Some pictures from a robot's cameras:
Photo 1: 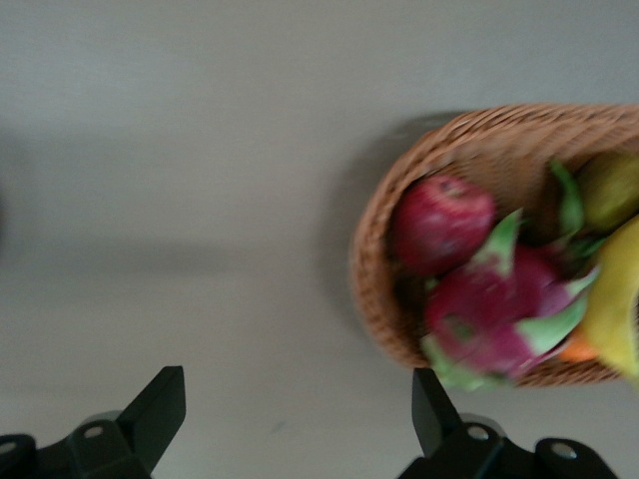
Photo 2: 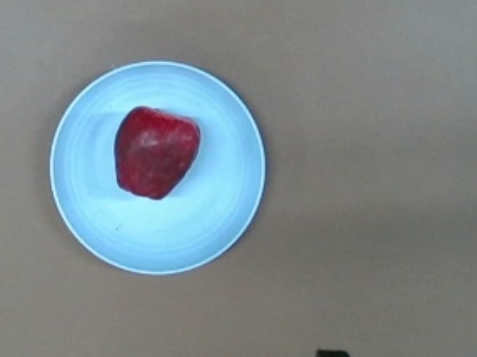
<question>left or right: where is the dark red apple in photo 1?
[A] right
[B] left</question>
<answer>A</answer>
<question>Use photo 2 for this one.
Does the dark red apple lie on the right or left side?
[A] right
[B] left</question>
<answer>B</answer>
